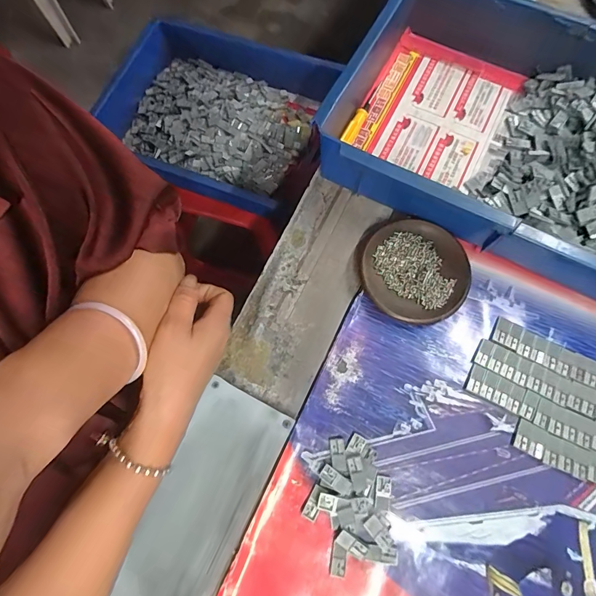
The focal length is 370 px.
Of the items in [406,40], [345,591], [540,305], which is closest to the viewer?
[345,591]

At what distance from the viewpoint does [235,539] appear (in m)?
0.33

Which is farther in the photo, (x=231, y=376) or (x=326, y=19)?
(x=326, y=19)

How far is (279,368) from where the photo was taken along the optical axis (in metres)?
0.37

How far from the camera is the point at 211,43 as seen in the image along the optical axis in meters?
0.67

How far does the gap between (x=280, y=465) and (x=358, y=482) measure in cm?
7.3

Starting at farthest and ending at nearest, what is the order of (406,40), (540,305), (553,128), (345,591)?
(406,40), (553,128), (540,305), (345,591)

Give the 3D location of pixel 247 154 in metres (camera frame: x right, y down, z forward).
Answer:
(-0.085, -0.242, 0.624)

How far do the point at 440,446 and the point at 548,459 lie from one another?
0.10 meters

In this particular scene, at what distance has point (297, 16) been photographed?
1.47 metres

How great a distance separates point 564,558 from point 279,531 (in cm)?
25.1

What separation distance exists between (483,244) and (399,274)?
0.09 meters

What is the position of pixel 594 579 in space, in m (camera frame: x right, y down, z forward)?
(0.256, 0.243, 0.318)

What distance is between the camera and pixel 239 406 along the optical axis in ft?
1.16

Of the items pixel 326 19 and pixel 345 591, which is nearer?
pixel 345 591

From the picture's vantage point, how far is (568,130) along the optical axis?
431mm

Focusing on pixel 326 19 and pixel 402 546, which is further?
pixel 326 19

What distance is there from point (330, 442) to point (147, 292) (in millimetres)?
213

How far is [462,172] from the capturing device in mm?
437

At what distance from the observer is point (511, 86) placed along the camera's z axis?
474 millimetres

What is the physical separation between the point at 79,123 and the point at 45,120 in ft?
0.11

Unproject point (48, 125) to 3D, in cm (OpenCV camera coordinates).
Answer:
(-15.6, -10.7, 22.9)

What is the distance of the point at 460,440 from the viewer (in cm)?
35.1
